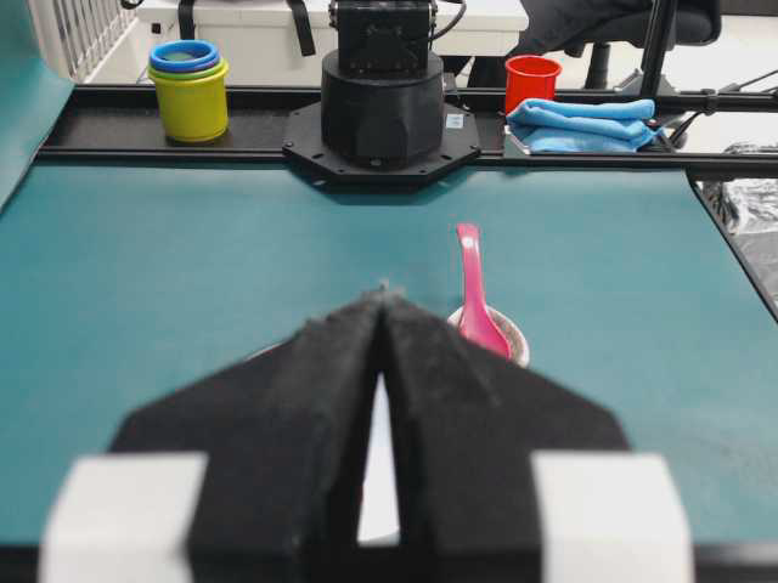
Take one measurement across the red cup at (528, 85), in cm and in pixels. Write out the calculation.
True size ≈ 5.6 cm
Edge pixels: (506, 85), (554, 85)
Size in pixels = 554 − 506 = 48 px
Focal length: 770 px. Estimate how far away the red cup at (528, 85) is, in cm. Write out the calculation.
Distance = focal length × true size ÷ size in pixels = 770 × 5.6 ÷ 48 = 89.8 cm
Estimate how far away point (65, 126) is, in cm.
86.7
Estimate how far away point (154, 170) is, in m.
0.795
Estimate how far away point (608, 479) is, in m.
0.062
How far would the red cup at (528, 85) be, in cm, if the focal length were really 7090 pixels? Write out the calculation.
Distance = focal length × true size ÷ size in pixels = 7090 × 5.6 ÷ 48 = 827.2 cm
